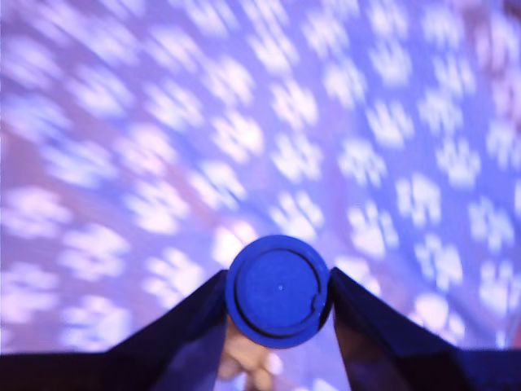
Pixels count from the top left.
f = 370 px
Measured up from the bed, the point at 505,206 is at 0.0 centimetres.
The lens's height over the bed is 21.9 centimetres.
